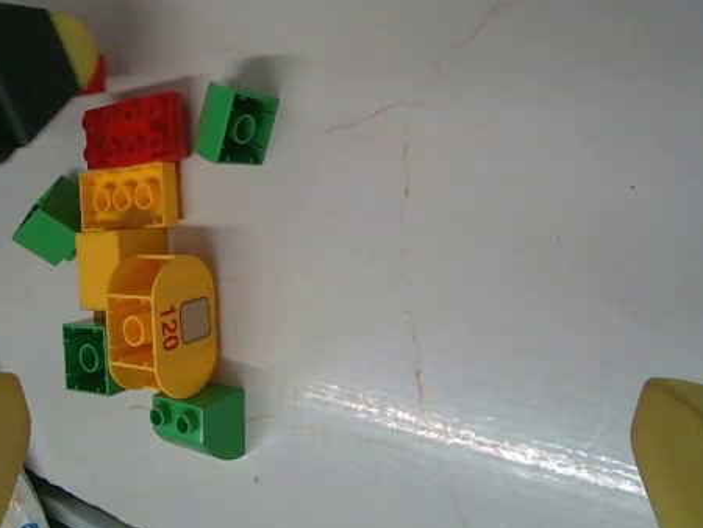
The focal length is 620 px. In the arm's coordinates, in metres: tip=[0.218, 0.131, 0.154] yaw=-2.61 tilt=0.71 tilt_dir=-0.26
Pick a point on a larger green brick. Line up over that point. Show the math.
Larger green brick: pixel (49, 228)
Going straight down, the gripper lands at: (540, 289)
Gap right in the image ≈ -0.248 m
Gap up in the image ≈ 0.015 m
Image right, in the arm's axes = (cos(yaw), sin(yaw)) = (cos(-2.61), sin(-2.61)) = (-0.862, -0.507)
Image up, in the arm's axes = (-sin(yaw), cos(yaw)) = (0.507, -0.862)
Move = gap right * image right + gap up * image up = -0.248 * (-0.862, -0.507) + 0.015 * (0.507, -0.862) = (0.221, 0.113) m
Target = tip + move = (0.218, 0.131) + (0.221, 0.113) = (0.439, 0.244) m
Distance to move = sqrt(0.221^2 + 0.113^2) = 0.248 m
Lined up before the move (within 0.02 m)? 0.248 >= 0.02, so no
